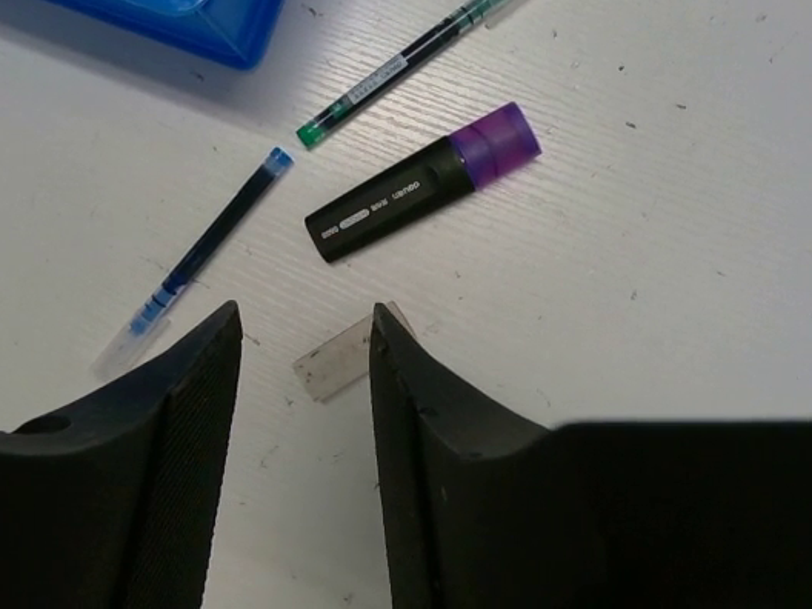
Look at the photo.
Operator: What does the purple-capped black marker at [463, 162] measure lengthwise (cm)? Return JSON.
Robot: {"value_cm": 10.4}
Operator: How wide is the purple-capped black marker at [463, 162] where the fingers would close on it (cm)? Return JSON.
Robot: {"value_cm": 2.5}
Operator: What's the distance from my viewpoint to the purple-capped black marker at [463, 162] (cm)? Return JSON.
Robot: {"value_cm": 25.4}
